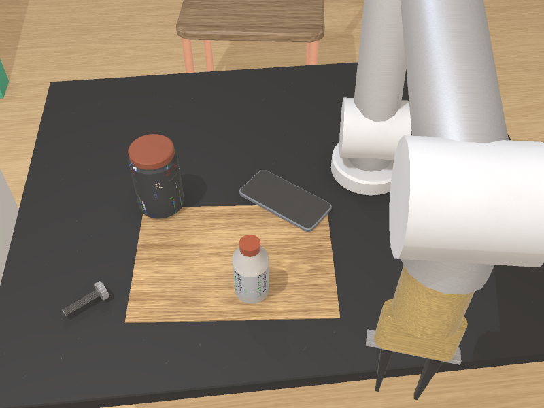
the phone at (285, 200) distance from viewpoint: 103.0 cm
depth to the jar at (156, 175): 93.2 cm
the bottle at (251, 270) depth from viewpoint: 83.6 cm
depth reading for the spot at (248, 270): 83.6 cm
